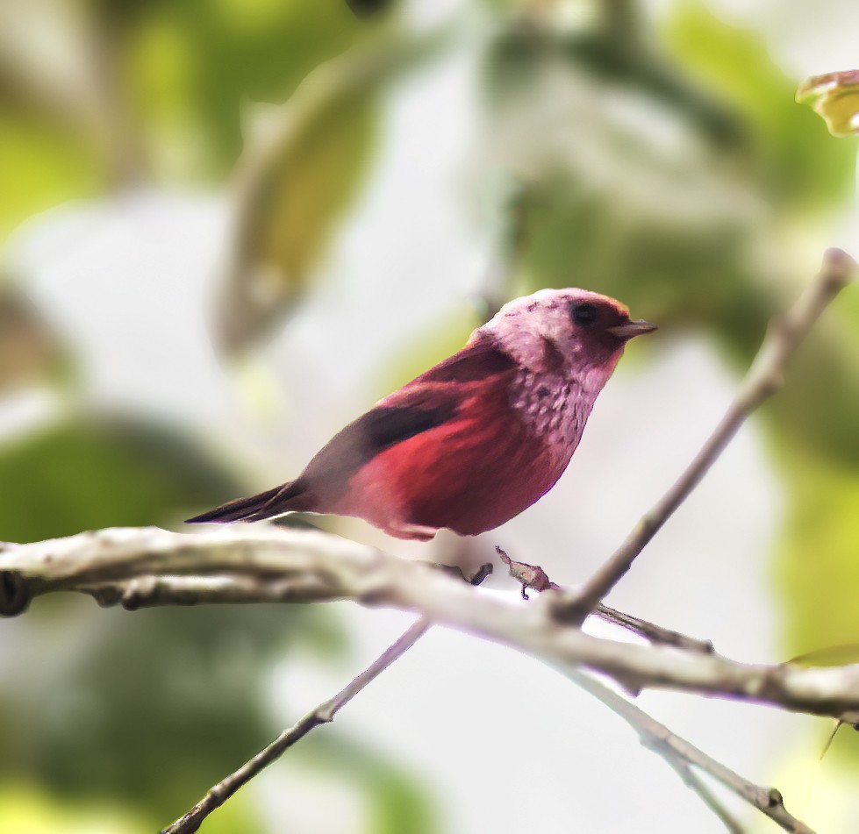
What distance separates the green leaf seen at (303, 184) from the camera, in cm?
38.5
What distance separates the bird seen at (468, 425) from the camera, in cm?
33.6
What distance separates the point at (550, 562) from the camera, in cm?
37.0
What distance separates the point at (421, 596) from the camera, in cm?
26.2
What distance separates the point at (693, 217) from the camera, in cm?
39.5
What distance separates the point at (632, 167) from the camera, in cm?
40.0
